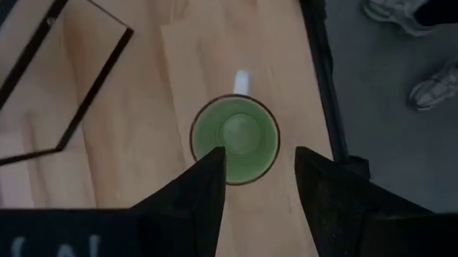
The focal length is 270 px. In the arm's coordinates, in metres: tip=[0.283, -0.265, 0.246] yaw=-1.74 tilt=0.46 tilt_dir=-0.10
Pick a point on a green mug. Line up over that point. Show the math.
Green mug: at (234, 139)
Where the gripper would land: (256, 151)
Gap right in the picture ≈ -0.023 m
Gap up in the picture ≈ 0.013 m
Picture right, in the arm's axes = (cos(yaw), sin(yaw)) = (cos(-1.74), sin(-1.74)) = (-0.168, -0.986)
Picture up, in the arm's axes = (-sin(yaw), cos(yaw)) = (0.986, -0.168)
Move = gap right × picture right + gap up × picture up = -0.023 × (-0.168, -0.986) + 0.013 × (0.986, -0.168) = (0.017, 0.020) m
Goal = tip + move = (0.283, -0.265) + (0.017, 0.020) = (0.300, -0.245) m
Length of the move = √(0.017² + 0.020²) = 0.026 m
Lined up before the move (within 0.02 m)? 0.026 ≥ 0.02, so no
